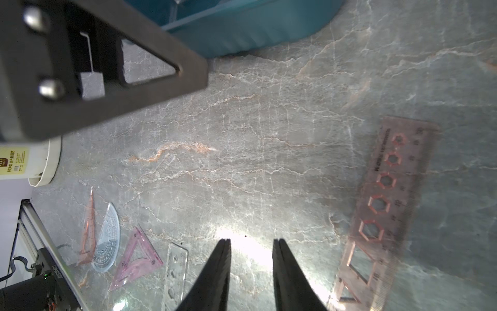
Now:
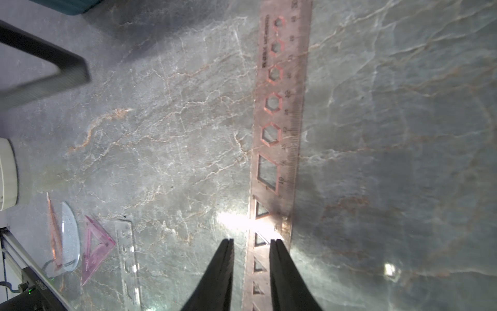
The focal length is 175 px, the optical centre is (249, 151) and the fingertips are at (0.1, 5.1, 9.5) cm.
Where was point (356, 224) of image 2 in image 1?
out of view
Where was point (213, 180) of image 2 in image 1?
[295, 247]
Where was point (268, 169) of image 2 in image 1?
[361, 259]
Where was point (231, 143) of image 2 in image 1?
[324, 221]
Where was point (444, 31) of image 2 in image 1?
out of view
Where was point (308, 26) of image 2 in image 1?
[429, 153]
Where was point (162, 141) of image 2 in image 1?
[243, 191]
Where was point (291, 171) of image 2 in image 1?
[388, 271]
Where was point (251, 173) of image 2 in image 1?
[343, 258]
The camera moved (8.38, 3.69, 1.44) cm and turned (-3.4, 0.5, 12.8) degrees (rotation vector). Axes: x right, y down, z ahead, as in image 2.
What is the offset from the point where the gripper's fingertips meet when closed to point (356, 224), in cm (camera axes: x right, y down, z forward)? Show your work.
Match in image 1: out of view, so can't triangulate
Depth ≈ 10.0 cm
Right of the camera ≈ 6.1 cm
Down from the camera ≈ 3.9 cm
Offset = (right, down, depth) - fingertips = (6.1, 3.9, 10.0) - (0.1, 5.1, 9.5) = (6.0, -1.2, 0.5) cm
Would the fingertips close on that exact spot? no
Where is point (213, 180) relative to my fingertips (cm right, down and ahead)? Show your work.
Match in image 1: (295, 247)
Lens distortion: small
With the camera's turn undone = (295, 247) rotated by (3.4, -0.5, -12.8) degrees = (310, 222)
Parallax in x = 310 - 213 = 97 px
Pixels from centre = 310 - 249 = 61 px
Depth = (focal length × move right - pixels from centre × move ahead) / parallax = (175 × 8.38 - 61 × 1.44) / 97 = (1466.5 - 87.84) / 97 = 1378.66 / 97 = 14.2 cm
Right of the camera ≈ -2.9 cm
Down from the camera ≈ 2.2 cm
Offset = (right, down, depth) - fingertips = (-2.9, 2.2, 14.2) - (0.1, 5.1, 9.5) = (-3.0, -2.9, 4.7) cm
Would the fingertips close on that exact spot? no
